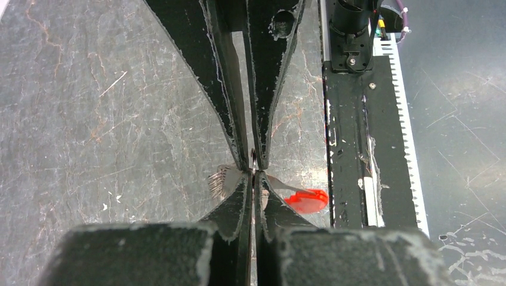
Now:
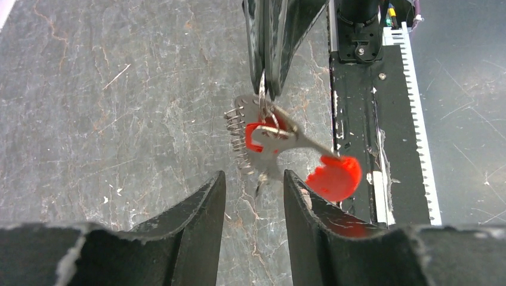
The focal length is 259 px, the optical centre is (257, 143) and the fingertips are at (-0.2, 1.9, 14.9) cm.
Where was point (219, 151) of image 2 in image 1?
[216, 158]
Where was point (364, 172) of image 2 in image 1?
[356, 178]
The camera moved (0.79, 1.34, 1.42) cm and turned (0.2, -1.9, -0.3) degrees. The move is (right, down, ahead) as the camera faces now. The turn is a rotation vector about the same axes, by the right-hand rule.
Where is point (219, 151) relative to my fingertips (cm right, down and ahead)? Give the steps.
Match in image 1: (216, 158)
Lens distortion: small
Without the rotation = (216, 158) rotated by (-0.2, 1.9, 0.3) degrees = (225, 159)
Shift in y = 159 − 151 = 8 px, too small to triangulate
Depth ≈ 40.4 cm
Right of the camera = (x − centre x) × depth / focal length = (219 − 257) × 40.4 / 259 = -5.9 cm
Down from the camera = (y − centre y) × depth / focal length = (151 − 143) × 40.4 / 259 = 1.2 cm
Offset = (right, down, depth) − fingertips = (-5.9, 1.2, 40.4) − (-0.2, 1.9, 14.9) = (-5.7, -0.7, 25.5) cm
Between the fingers? no
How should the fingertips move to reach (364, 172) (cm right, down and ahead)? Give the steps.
Match in image 1: (356, 178)
Lens distortion: small
Without the rotation = (356, 178) rotated by (-0.2, 1.9, 0.3) degrees = (366, 180)
Shift in y = 180 − 172 = 8 px, too small to triangulate
Depth ≈ 36.5 cm
Right of the camera ≈ 15.3 cm
Down from the camera ≈ 4.1 cm
Offset = (right, down, depth) − fingertips = (15.3, 4.1, 36.5) − (-0.2, 1.9, 14.9) = (15.5, 2.2, 21.6) cm
Between the fingers? no
